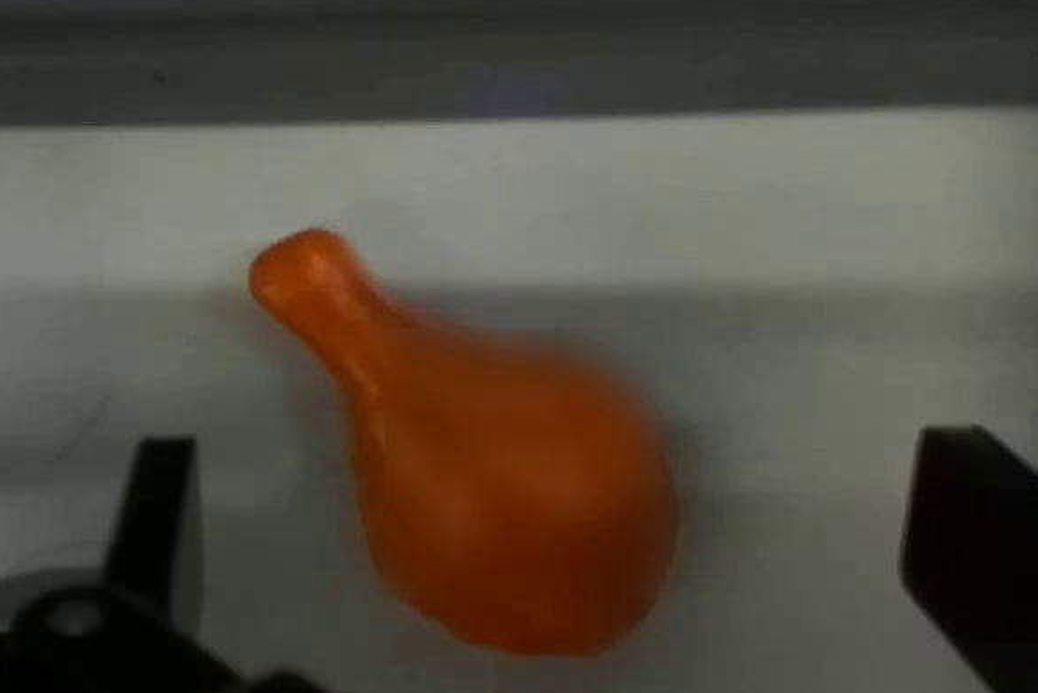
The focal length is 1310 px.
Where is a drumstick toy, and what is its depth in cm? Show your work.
Pixel: (509, 482)
Edges: (381, 579), (501, 335)
Size in pixels = sqrt((501 - 381)^2 + (579 - 335)^2) = 272 px
Actual size ≈ 3.7 cm
Distance = focal length * actual size / size in pixels = 1310 * 3.7 / 272 = 17.8 cm
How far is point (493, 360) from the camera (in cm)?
17.6
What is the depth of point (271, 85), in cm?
19.7
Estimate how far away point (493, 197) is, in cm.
19.7
